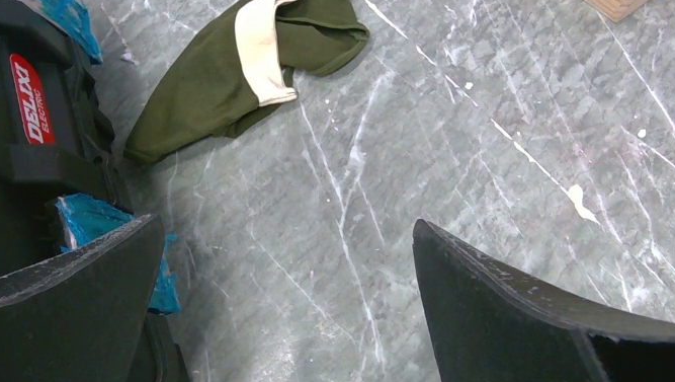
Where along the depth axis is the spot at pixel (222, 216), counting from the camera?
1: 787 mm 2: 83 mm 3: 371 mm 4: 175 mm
3

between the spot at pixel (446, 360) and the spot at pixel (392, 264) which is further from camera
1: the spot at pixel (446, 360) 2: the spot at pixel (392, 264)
2

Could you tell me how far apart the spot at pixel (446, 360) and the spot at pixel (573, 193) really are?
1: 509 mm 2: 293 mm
2

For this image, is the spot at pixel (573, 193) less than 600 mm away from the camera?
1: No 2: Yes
2

